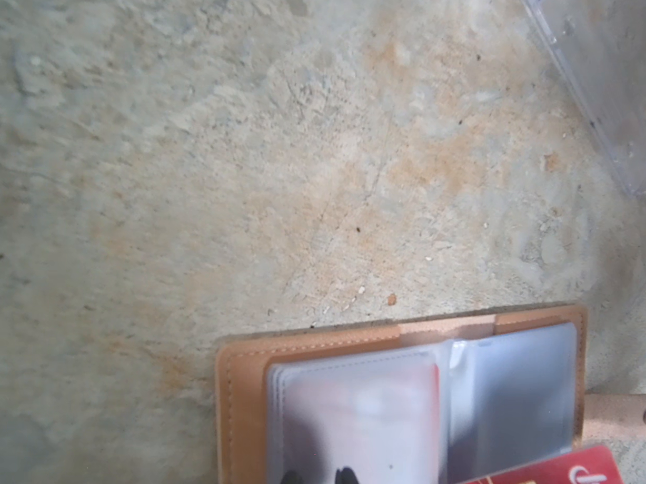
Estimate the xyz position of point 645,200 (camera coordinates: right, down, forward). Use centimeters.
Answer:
(15.7, -1.8, 17.8)

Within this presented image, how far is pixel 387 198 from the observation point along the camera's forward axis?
0.11 m

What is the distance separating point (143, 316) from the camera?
0.277ft

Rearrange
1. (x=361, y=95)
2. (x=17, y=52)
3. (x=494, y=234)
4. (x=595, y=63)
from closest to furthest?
1. (x=17, y=52)
2. (x=361, y=95)
3. (x=494, y=234)
4. (x=595, y=63)

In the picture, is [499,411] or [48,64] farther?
[499,411]

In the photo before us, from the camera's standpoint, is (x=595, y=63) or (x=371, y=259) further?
(x=595, y=63)

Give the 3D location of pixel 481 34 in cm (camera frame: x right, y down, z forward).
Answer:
(5.4, -6.5, 12.9)

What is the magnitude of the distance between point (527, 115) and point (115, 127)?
0.14 meters

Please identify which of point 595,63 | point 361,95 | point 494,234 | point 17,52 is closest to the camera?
point 17,52

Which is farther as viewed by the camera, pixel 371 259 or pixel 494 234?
pixel 494 234

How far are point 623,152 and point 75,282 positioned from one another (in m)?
0.22

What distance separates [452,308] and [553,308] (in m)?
0.06

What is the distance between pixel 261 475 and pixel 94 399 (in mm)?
48

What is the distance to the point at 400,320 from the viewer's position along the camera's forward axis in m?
0.12

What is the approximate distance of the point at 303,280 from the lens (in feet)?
0.33

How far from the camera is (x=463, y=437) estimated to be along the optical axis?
12.4 centimetres

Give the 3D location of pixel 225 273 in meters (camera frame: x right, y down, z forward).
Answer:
(-0.026, 0.008, 0.093)

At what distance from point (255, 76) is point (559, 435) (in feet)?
0.60

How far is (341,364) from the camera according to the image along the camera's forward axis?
104mm

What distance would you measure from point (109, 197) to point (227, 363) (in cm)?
4.7

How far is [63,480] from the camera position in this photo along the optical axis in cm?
7.7

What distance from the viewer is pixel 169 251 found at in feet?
0.28

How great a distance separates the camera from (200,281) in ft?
0.29
